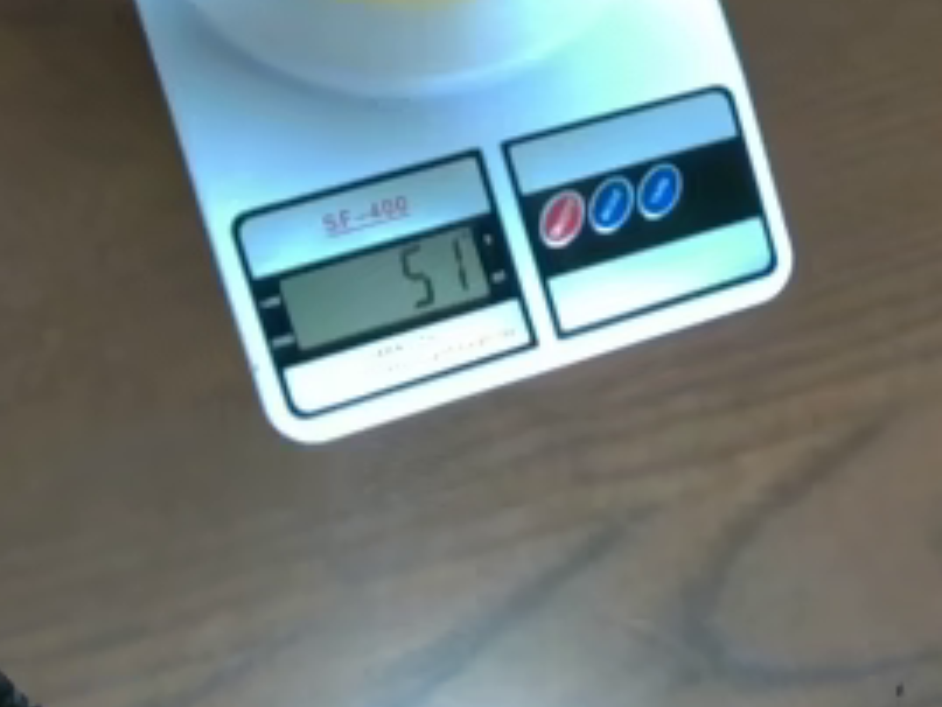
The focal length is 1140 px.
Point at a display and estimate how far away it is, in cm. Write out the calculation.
Pixel: (351, 299)
Edge pixels: (292, 316), (480, 260)
Size in the image = √((480 - 292)² + (316 - 260)²) = 196 px
Actual size ≈ 5.1 cm
Distance from the camera = focal length × actual size / size in the image = 1140 × 5.1 / 196 = 29.7 cm
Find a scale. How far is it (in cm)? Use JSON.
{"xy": [499, 229], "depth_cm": 30.7}
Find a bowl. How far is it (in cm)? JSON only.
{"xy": [372, 36], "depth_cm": 26.3}
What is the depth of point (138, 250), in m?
0.306
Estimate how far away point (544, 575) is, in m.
0.320
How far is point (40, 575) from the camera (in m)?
0.294
